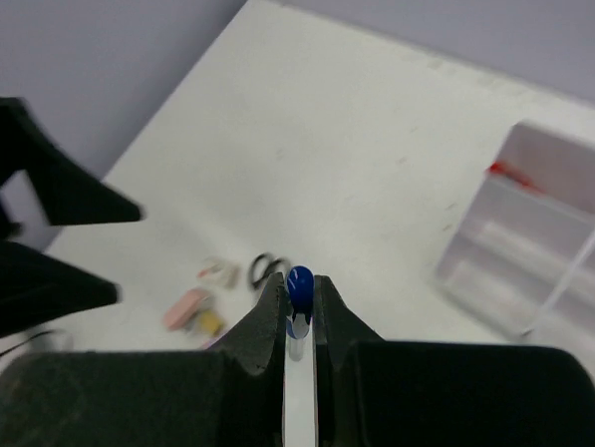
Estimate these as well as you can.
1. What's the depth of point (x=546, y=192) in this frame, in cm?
Around 36.1 centimeters
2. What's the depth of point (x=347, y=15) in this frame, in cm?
Around 61.0 centimeters
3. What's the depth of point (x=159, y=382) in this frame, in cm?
Around 3.3 centimeters
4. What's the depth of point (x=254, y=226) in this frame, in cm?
Around 55.9 centimeters
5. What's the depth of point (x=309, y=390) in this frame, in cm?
Around 44.8 centimeters
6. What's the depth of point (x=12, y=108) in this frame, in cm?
Around 26.7 centimeters
